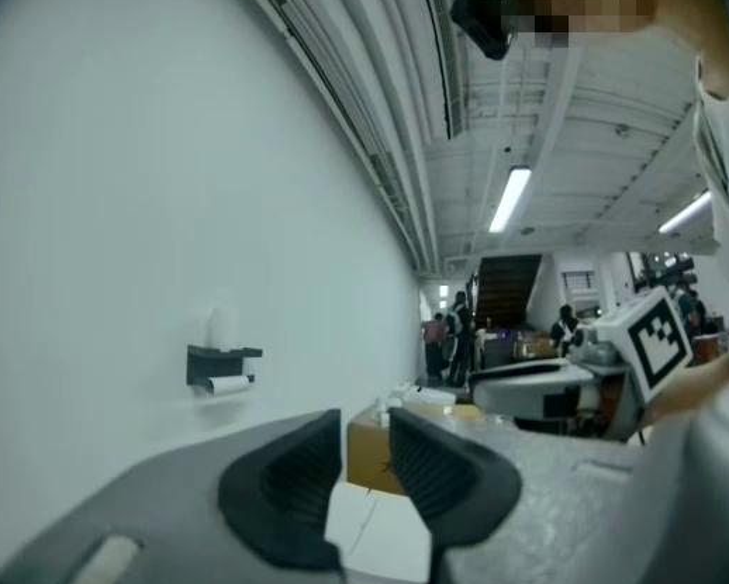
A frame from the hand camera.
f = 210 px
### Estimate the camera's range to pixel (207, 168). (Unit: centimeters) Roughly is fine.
46

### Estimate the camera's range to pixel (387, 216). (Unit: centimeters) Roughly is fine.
253

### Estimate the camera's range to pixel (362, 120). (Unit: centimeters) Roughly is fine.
129

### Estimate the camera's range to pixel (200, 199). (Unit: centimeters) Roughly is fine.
45

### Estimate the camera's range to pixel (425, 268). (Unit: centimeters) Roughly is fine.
415

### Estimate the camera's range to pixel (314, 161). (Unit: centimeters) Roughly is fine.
101

